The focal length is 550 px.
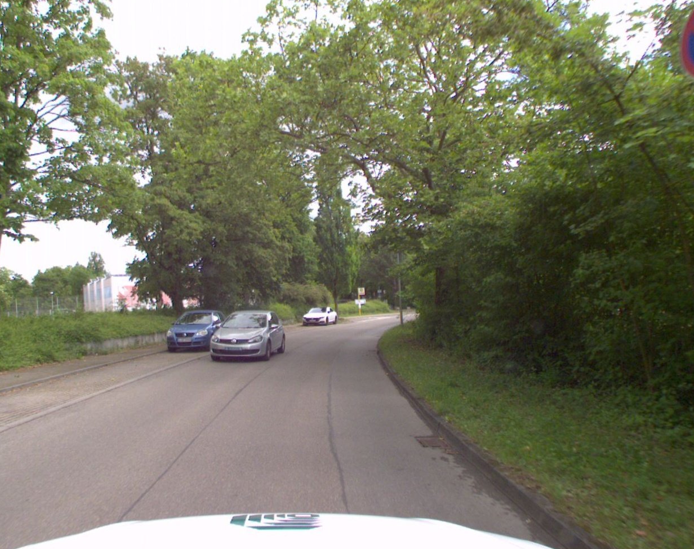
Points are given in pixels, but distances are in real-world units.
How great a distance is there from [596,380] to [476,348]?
4.59 metres

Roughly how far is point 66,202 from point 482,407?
18710 mm

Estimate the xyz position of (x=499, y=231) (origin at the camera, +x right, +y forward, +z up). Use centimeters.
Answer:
(258, 1018, 71)

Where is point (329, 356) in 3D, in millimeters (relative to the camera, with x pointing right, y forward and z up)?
(-648, 17123, -2569)

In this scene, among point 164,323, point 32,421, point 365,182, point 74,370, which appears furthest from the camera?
point 164,323

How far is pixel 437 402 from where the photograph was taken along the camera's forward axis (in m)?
7.58

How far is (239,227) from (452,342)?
1493 centimetres

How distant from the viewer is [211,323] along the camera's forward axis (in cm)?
1941

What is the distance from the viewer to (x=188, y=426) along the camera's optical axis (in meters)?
6.90

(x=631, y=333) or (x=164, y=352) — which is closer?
(x=631, y=333)

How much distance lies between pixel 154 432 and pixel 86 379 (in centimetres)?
586

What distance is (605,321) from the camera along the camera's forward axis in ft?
25.6

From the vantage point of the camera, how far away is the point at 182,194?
940 inches

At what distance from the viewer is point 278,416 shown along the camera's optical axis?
762 cm

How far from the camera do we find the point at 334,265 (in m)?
47.1

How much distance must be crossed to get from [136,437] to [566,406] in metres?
5.47

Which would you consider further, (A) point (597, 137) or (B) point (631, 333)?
(B) point (631, 333)

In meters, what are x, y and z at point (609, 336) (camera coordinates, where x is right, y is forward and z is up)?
(3.23, 7.43, -0.80)

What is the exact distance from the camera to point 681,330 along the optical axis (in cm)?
712

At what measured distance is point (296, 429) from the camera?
6.86 m

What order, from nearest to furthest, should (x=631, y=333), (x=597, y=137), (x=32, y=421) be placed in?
(x=597, y=137) < (x=32, y=421) < (x=631, y=333)

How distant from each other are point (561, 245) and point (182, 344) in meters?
13.8

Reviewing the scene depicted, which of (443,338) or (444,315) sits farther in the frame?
(444,315)
